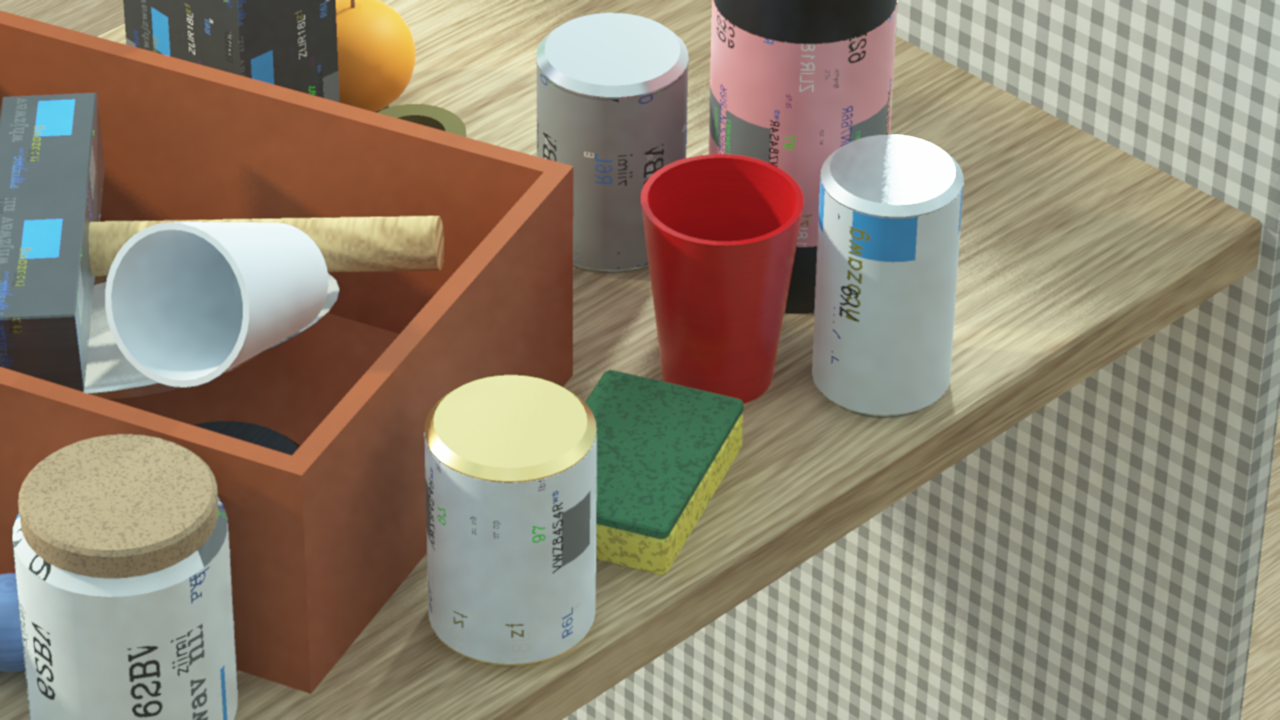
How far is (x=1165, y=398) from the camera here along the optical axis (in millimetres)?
2301

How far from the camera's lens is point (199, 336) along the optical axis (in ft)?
6.38

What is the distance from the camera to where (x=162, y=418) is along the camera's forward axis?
185.0 centimetres

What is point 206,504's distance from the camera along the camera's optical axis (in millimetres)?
1799

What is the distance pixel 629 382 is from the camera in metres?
2.03

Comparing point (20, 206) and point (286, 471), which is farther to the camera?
point (20, 206)

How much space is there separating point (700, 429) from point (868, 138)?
0.521 feet

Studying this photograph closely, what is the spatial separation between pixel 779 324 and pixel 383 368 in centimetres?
24.5

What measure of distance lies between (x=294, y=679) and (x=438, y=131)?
0.950 ft

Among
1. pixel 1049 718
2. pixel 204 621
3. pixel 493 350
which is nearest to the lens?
pixel 204 621

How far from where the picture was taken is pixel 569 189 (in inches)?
79.26

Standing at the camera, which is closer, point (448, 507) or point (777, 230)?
point (448, 507)

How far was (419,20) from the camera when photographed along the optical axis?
233.9 centimetres

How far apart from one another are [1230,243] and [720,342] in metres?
0.30

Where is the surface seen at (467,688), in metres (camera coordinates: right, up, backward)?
(-0.075, -0.143, -1.894)

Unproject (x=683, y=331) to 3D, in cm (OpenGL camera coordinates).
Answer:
(2.0, 1.3, -203.5)

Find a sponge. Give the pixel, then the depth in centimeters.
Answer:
[657,465], 198.0 centimeters

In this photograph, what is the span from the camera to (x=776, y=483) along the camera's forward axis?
201.4 cm
